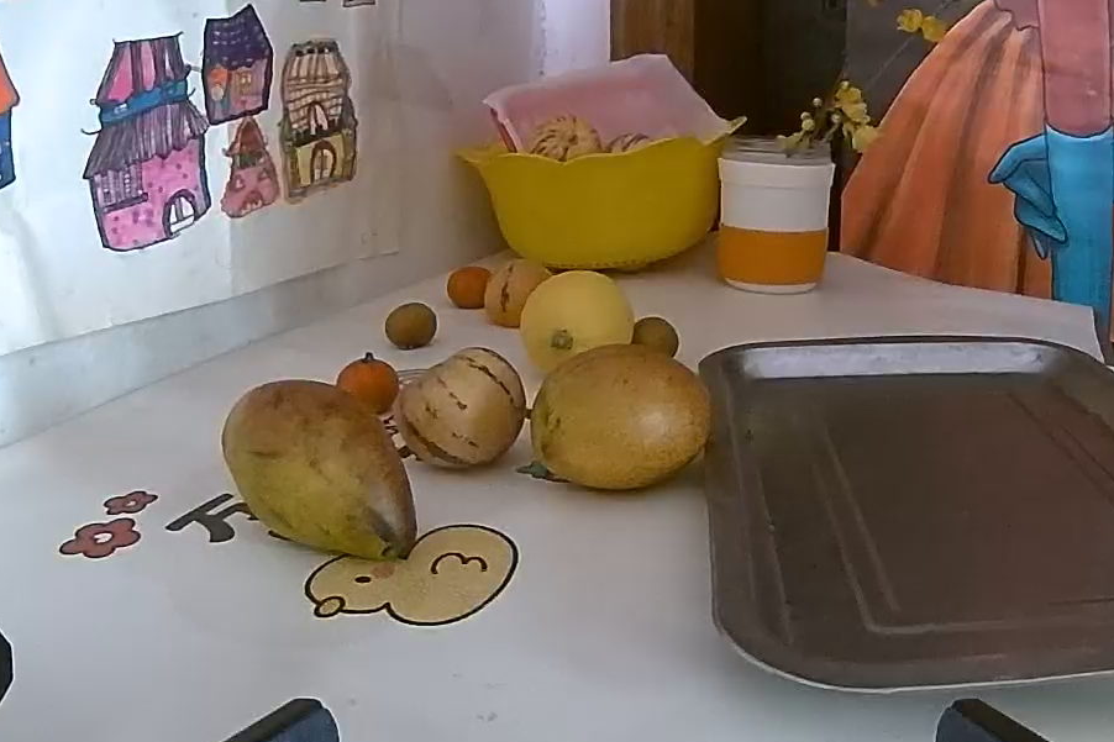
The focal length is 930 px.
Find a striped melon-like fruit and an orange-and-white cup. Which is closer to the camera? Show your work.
Striped melon-like fruit: at (457, 417), depth: about 33.2 cm
Orange-and-white cup: at (773, 238), depth: about 61.8 cm
Depths: 33.2 < 61.8
Closer: striped melon-like fruit
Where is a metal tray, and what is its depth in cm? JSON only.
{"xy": [924, 511], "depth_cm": 31.8}
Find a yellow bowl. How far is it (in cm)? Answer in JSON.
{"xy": [602, 211], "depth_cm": 62.3}
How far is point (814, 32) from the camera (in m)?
0.875
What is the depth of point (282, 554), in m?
0.290
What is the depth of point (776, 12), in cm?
88.1
